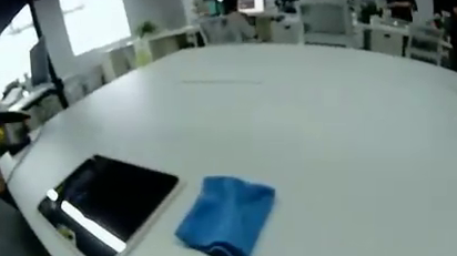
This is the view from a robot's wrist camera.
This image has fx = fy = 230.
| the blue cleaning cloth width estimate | 0.077 m. |
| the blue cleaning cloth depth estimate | 0.226 m. |
